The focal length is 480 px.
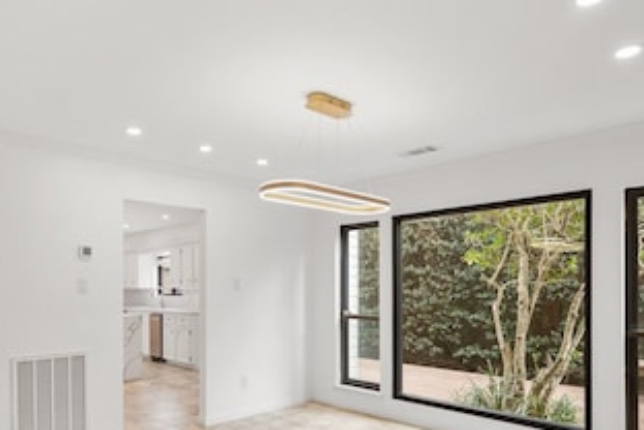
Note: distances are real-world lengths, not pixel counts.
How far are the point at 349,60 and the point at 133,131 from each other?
183cm

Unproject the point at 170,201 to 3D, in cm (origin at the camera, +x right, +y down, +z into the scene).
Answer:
(-153, -11, 463)

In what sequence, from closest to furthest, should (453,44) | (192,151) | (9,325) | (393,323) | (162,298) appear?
(453,44) < (9,325) < (192,151) < (393,323) < (162,298)

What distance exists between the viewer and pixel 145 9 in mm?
2140

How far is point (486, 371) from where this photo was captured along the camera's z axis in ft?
24.3

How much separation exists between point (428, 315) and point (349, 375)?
8.41ft

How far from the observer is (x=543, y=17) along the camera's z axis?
8.05 feet

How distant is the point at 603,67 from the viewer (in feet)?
10.0

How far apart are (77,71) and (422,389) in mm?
5401

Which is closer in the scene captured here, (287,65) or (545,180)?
(287,65)

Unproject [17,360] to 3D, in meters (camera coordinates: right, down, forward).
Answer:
(-2.41, 1.15, 3.38)

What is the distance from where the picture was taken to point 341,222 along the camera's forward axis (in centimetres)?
588

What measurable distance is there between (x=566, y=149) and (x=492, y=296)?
11.4ft

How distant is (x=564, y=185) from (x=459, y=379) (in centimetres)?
391

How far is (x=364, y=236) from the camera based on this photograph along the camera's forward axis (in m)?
5.85

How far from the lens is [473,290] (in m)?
7.76

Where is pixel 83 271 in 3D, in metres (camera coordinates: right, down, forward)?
(-2.08, 0.50, 3.88)

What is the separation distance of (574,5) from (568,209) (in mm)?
3458

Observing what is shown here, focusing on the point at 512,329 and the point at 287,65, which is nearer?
the point at 287,65

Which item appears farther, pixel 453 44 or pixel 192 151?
pixel 192 151

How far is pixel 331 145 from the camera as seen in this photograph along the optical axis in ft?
14.2

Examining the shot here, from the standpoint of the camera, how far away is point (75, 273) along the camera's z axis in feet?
12.5

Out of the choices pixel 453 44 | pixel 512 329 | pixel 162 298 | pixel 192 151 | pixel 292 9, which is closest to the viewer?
pixel 292 9
